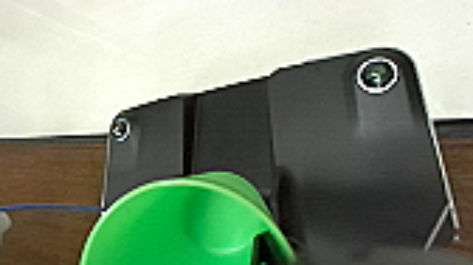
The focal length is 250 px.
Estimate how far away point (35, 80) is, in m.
1.24
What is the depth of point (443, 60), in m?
0.58
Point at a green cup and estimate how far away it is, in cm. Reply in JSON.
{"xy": [187, 226], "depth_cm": 18.1}
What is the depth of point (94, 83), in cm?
107.8
